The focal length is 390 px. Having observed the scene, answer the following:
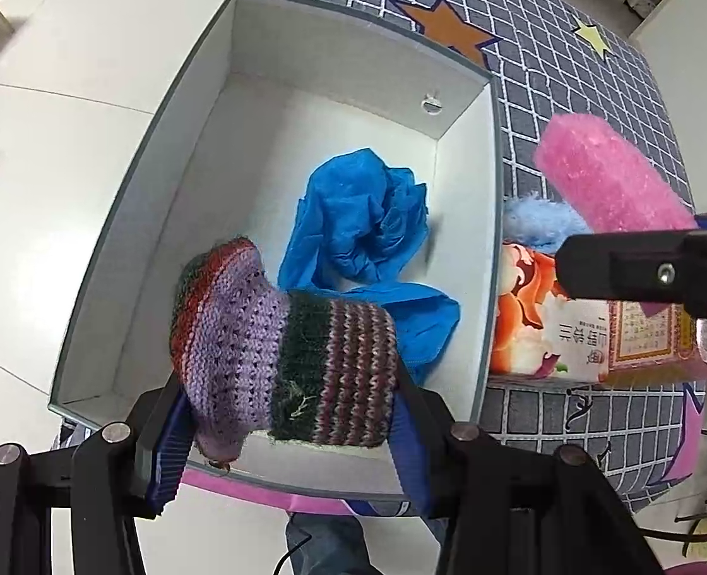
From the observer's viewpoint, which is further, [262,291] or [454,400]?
[454,400]

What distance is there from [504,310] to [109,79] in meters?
1.12

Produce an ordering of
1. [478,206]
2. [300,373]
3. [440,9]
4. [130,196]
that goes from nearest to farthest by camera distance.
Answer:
[300,373], [130,196], [478,206], [440,9]

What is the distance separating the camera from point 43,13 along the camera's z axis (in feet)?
2.55

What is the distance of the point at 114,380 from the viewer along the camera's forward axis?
0.21 m

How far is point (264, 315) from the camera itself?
101 mm

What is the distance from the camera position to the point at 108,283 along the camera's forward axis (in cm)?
16.5

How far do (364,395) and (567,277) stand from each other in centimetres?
6.8

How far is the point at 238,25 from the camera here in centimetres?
23.1

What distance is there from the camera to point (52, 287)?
67.5 cm

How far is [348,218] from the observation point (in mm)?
242

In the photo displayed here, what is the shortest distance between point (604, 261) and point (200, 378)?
4.35 inches

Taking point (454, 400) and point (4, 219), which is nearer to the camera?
point (454, 400)

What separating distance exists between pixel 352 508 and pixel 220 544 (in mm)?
647

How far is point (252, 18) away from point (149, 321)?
0.23 meters

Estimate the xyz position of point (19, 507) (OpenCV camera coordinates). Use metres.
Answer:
(-0.058, 0.043, 0.043)

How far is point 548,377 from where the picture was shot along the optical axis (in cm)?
24.6

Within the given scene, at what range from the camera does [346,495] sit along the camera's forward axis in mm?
160

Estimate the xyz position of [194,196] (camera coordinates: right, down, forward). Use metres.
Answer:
(-0.113, -0.065, 0.256)

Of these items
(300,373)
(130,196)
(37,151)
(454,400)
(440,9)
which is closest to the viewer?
(300,373)

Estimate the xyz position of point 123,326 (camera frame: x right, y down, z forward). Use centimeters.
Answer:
(-14.2, 2.7, 21.1)

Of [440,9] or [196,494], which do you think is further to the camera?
[196,494]

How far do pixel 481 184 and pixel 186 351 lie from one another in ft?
0.71
